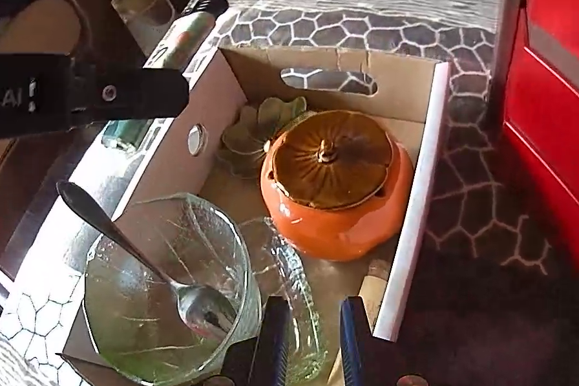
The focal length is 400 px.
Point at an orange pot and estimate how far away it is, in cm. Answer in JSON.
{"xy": [336, 180], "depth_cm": 20.7}
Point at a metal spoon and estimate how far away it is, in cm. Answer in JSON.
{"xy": [203, 308], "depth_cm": 21.3}
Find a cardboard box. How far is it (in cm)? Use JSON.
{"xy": [408, 103], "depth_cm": 27.9}
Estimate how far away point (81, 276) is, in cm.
29.6
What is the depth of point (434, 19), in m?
0.350
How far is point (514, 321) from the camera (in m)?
0.213
